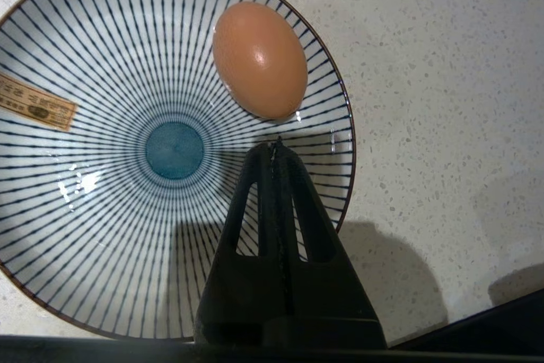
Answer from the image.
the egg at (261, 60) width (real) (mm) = 42
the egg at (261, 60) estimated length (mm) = 60
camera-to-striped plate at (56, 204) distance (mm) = 165
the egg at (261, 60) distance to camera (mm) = 160
